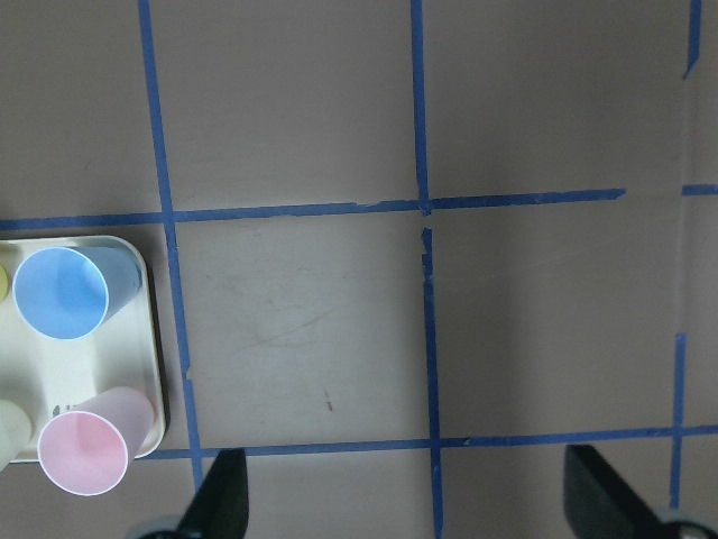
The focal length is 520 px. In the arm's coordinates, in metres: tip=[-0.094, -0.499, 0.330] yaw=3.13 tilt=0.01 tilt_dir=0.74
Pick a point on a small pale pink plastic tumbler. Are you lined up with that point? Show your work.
Small pale pink plastic tumbler: pixel (88, 446)
Going straight down, the gripper lands at: (379, 290)
Error right in the picture ≈ -0.270 m
Error up in the picture ≈ -0.132 m
Picture right, in the arm's axes = (cos(yaw), sin(yaw)) = (cos(3.13), sin(3.13)) = (-1.000, 0.012)
Picture up, in the arm's axes = (-sin(yaw), cos(yaw)) = (-0.012, -1.000)
Move = error right × picture right + error up × picture up = -0.270 × (-1.000, 0.012) + (-0.132) × (-0.012, -1.000) = (0.272, 0.129) m
Target = tip + move = (-0.094, -0.499) + (0.272, 0.129) = (0.178, -0.370) m
Length of the move = √(0.272² + 0.129²) = 0.301 m
Lined up (within 0.02 m)? 0.301 ≥ 0.02, so no
